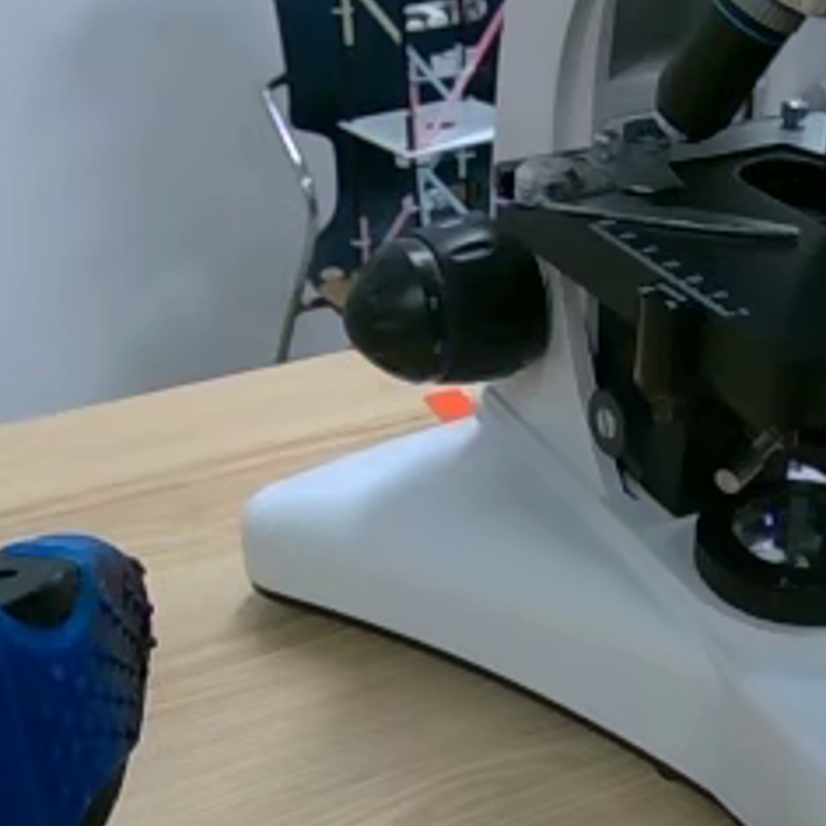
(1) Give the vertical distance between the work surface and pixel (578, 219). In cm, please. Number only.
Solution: 19
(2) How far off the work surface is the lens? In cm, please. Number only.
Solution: 32
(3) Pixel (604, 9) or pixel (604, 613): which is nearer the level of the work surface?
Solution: pixel (604, 613)
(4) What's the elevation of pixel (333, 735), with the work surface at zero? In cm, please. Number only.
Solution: 0
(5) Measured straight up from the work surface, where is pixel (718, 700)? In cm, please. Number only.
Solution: 5
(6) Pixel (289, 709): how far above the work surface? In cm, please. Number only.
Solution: 0
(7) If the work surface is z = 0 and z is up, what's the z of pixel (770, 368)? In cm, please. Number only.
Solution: 18
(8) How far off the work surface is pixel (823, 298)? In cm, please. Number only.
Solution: 19
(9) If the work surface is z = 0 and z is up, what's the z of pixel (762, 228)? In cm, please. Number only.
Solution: 19
